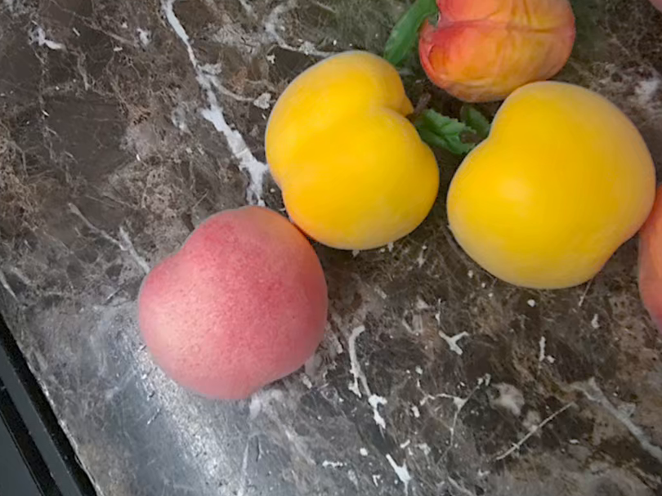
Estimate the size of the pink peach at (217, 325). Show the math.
Real size ≈ 7.9 cm
Opposite edges: (166, 373), (308, 242)
Size in the image = √((308 − 166)² + (373 − 242)²) = 193 px
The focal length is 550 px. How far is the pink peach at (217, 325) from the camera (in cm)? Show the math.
Distance from the camera = focal length × real size ÷ size in the image = 550 × 7.9 ÷ 193 = 22.5 cm
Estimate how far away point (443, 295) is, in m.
0.277
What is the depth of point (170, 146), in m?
0.325
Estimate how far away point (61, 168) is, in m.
0.335
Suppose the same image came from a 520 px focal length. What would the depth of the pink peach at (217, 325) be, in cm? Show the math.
Distance from the camera = focal length × real size ÷ size in the image = 520 × 7.9 ÷ 193 = 21.3 cm
